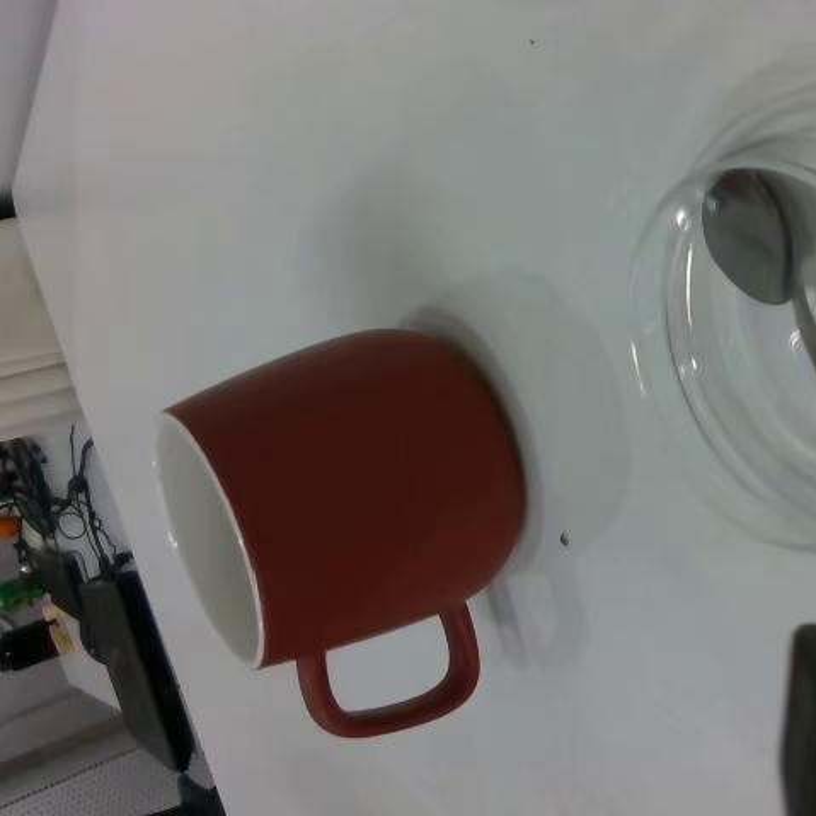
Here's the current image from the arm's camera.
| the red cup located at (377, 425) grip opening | 4.2 inches |
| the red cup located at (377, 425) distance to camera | 11.2 inches |
